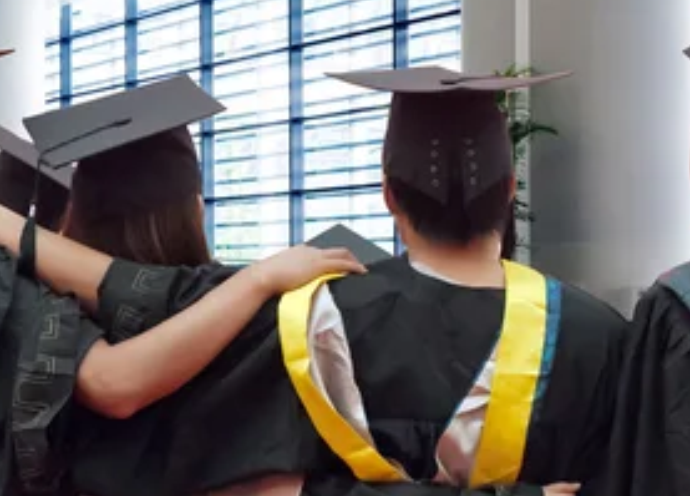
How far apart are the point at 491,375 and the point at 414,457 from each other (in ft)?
0.58

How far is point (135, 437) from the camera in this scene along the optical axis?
2.47 m

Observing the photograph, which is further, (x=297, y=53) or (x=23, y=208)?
(x=297, y=53)

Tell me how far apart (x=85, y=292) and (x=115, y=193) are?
0.81 feet

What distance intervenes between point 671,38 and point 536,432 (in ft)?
26.4

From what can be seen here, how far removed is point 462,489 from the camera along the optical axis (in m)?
2.34

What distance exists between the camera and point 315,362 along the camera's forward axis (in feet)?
7.65

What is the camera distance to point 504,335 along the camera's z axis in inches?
91.7

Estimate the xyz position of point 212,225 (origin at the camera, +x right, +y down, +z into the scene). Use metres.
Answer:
(-1.80, -0.31, 20.86)

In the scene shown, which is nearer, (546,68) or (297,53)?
(546,68)

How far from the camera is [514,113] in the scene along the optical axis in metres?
10.5

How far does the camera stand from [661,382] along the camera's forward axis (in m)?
2.34

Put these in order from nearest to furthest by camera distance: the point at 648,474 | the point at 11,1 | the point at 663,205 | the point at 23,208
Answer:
the point at 648,474 < the point at 23,208 < the point at 663,205 < the point at 11,1

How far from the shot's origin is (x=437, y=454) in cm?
235

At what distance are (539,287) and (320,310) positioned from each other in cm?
35

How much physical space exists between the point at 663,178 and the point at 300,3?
9.80 m

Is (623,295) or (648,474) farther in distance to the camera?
(623,295)

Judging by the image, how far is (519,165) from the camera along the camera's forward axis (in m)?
10.6

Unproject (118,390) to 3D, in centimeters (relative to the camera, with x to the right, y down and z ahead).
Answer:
(-35, 22, 238)

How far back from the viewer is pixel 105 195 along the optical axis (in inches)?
106

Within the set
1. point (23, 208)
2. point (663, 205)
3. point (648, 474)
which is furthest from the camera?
point (663, 205)

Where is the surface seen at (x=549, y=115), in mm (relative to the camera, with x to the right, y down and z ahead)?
(1388, -897, 10276)

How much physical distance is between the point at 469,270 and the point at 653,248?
7912 mm
